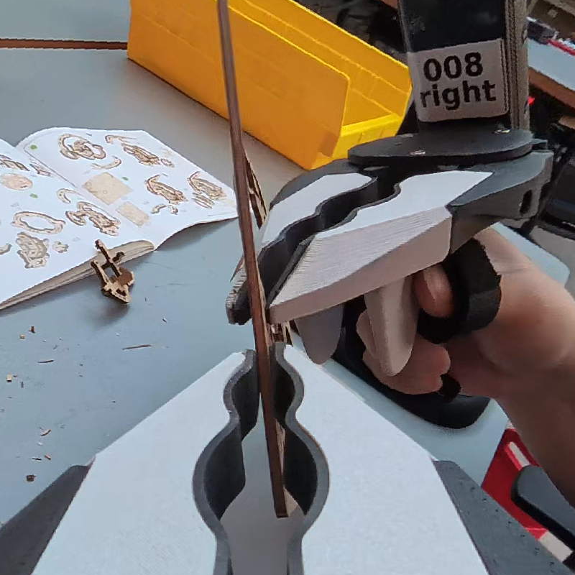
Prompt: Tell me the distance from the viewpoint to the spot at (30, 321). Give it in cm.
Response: roughly 31.7 cm

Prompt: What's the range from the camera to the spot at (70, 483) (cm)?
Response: roughly 8.7 cm

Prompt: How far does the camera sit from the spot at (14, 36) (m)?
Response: roughly 0.655 m

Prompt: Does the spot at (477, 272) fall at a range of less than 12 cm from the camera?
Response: no

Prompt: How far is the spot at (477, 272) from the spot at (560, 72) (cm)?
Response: roughly 214.5 cm

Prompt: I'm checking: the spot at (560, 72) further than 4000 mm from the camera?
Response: no

